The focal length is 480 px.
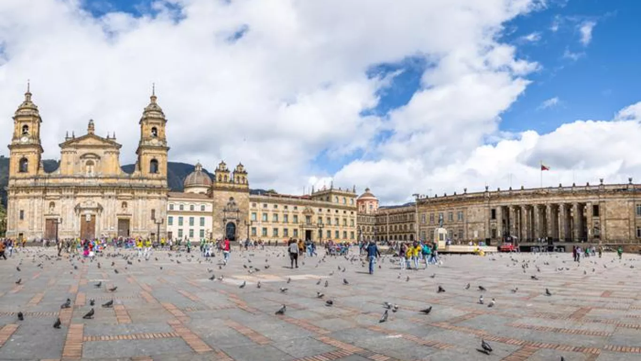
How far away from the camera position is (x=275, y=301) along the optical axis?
40.8 ft

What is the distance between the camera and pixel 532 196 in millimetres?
79188

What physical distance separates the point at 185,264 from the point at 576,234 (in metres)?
69.4

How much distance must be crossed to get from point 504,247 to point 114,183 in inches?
2247

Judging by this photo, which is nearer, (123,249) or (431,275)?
(431,275)

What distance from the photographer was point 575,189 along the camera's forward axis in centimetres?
7612

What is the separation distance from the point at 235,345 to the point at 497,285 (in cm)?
1194

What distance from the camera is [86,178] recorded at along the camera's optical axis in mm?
72688

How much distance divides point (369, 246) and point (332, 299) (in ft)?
31.0

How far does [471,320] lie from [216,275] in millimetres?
12485

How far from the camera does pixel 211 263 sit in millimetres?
28469

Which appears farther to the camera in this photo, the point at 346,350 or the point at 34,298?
the point at 34,298

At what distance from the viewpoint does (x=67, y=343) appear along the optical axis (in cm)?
760

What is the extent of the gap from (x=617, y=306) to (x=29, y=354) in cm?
1254

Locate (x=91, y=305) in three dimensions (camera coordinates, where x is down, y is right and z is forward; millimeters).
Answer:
(2876, -5272, 11008)

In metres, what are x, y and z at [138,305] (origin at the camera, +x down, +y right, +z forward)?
(2.98, -4.34, 11.40)

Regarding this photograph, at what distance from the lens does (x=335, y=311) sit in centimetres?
1090

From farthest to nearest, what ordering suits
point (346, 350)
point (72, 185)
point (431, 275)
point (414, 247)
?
point (72, 185)
point (414, 247)
point (431, 275)
point (346, 350)

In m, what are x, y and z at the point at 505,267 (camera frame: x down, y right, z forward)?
(5.03, 10.70, 27.66)

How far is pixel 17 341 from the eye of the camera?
7656 millimetres

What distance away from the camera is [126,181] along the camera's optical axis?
73.8m

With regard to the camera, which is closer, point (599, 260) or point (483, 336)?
point (483, 336)

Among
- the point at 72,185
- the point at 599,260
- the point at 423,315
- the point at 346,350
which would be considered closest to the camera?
the point at 346,350
